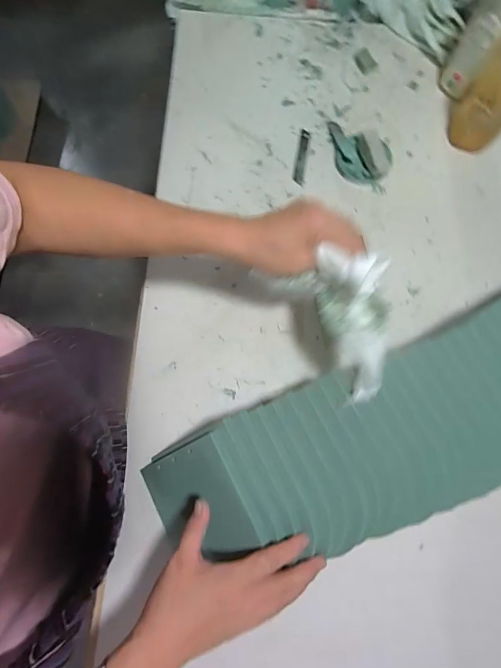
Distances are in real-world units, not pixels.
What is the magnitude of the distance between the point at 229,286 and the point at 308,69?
1.362 feet

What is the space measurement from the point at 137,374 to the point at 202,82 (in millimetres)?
487

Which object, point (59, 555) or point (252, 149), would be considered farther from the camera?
point (252, 149)

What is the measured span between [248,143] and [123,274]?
100.8cm

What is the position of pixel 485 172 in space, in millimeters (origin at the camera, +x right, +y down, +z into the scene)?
(376, -259, 573)

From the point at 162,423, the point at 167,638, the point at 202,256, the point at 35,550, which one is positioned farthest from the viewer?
the point at 202,256

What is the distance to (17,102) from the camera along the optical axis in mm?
1356

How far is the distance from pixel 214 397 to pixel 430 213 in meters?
0.432

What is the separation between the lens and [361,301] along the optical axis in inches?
14.69

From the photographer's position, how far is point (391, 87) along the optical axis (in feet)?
1.988

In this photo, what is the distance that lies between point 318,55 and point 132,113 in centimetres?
143.1

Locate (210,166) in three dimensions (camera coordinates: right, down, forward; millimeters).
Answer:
(-64, -267, 575)

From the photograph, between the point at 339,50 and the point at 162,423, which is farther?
the point at 339,50

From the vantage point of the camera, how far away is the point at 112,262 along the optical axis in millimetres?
1417

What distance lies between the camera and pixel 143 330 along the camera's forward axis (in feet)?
1.672

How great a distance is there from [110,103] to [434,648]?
2175 mm

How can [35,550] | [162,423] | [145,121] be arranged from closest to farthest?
[35,550]
[162,423]
[145,121]

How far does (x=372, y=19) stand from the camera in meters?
0.627

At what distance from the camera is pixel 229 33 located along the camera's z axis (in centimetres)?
62.7

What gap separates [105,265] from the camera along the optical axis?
1414 mm

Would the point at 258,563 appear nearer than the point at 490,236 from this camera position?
Yes

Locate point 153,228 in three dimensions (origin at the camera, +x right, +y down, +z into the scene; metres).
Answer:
(-0.093, -0.101, 0.347)

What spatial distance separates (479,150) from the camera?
571 millimetres
